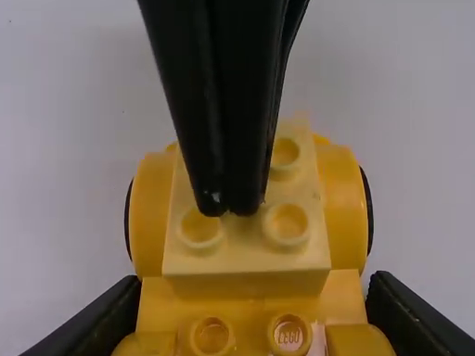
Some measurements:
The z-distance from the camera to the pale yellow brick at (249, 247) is 2.8 inches.
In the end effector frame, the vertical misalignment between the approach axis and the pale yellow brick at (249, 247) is 1.0 inches up.
